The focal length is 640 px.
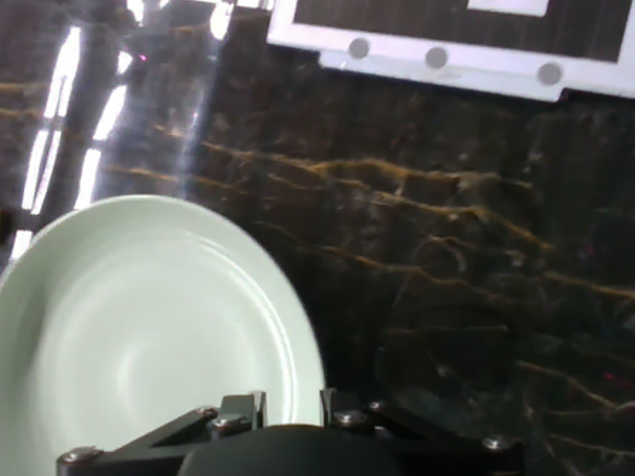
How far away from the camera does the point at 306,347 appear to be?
28.8 cm

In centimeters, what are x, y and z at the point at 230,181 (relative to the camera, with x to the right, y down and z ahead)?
(-4.5, -2.9, 33.1)

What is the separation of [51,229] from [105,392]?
0.093 meters

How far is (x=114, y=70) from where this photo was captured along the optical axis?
354mm

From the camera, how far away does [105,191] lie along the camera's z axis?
354 mm

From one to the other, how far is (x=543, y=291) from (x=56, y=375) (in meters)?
0.259

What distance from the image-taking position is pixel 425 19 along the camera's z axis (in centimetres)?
29.6

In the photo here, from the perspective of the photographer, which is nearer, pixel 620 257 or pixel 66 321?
pixel 620 257

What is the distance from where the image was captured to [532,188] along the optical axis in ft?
0.938

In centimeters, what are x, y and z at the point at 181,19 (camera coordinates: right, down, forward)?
(-7.3, -11.8, 34.2)

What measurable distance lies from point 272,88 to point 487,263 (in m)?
0.137

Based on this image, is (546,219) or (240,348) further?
(240,348)

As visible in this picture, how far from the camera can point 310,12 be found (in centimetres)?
31.3

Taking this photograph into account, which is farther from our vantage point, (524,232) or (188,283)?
(188,283)

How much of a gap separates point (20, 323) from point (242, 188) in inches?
5.68

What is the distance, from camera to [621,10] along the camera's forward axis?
10.66 inches

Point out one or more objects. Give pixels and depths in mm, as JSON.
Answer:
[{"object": "dish", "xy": [139, 330], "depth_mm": 342}]

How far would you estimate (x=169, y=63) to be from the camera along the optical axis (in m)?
0.344
